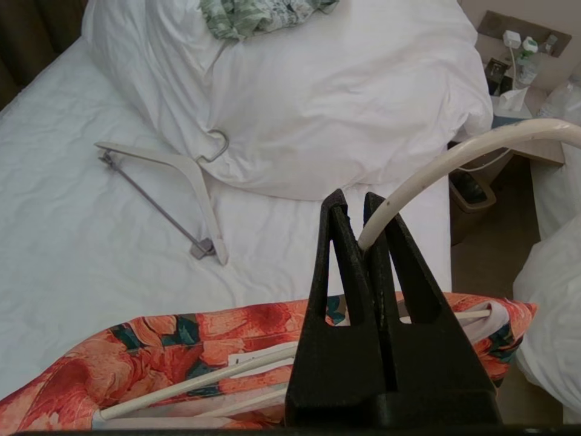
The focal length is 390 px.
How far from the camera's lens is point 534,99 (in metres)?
1.43

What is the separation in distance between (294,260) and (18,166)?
66.9 centimetres

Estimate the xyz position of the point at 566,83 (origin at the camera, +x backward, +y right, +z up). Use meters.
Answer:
(-1.387, 1.046, 0.511)

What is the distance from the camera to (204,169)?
37.89 inches

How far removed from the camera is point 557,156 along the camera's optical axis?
1326mm

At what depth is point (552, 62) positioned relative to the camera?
4.525 feet

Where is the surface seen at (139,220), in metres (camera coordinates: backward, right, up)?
(-0.922, -0.338, -0.006)

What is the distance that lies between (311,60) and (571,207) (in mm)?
998

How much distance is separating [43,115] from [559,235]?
1.45 meters

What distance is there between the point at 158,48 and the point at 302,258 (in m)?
0.60

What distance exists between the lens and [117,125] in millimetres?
1074

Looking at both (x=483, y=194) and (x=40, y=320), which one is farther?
(x=483, y=194)

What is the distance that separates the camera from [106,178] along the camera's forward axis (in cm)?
97.7

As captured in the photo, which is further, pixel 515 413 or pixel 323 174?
pixel 515 413

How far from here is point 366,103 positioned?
0.88 metres

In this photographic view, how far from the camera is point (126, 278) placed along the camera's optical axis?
0.84m

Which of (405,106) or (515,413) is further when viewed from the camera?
(515,413)

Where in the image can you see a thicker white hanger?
[183,169]
